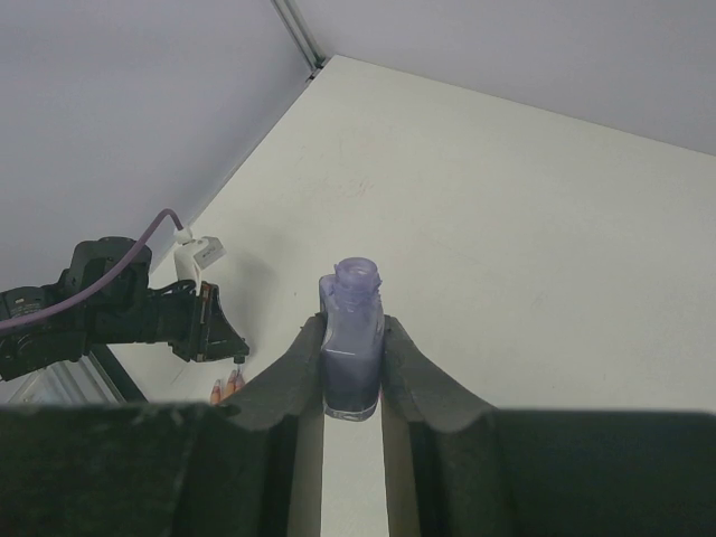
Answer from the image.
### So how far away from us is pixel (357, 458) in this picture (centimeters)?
52.4 centimeters.

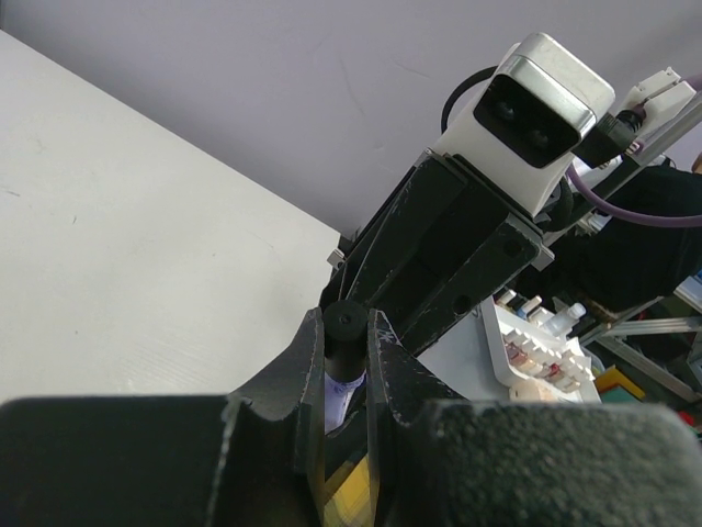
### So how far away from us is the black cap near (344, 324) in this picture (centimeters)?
13.2 centimeters.

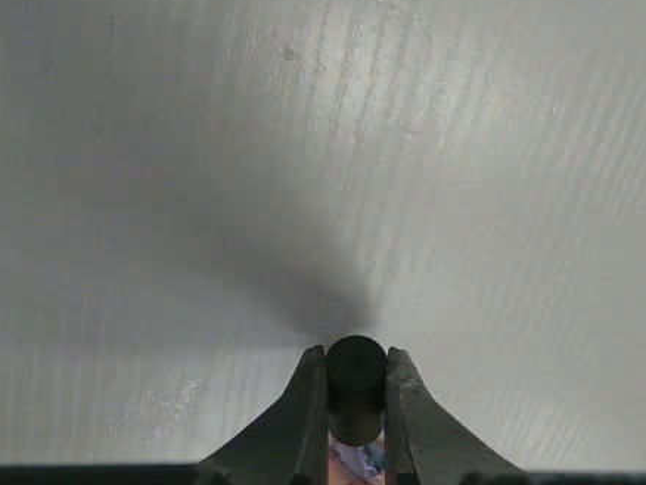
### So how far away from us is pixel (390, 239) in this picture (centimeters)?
14.7 centimeters.

